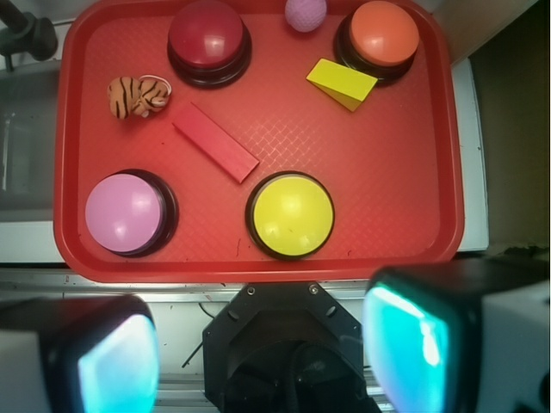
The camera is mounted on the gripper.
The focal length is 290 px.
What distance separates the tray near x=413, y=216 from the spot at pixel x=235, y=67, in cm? It's about 23.6 cm.
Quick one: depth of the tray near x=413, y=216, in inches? It's roughly 11.4 in from the lens.
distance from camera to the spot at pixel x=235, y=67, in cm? About 27.7 cm from the camera.
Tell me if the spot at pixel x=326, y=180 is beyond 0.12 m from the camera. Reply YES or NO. YES
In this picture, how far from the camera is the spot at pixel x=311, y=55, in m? About 0.295 m from the camera.
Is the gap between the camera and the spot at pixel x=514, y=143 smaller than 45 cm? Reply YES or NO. YES
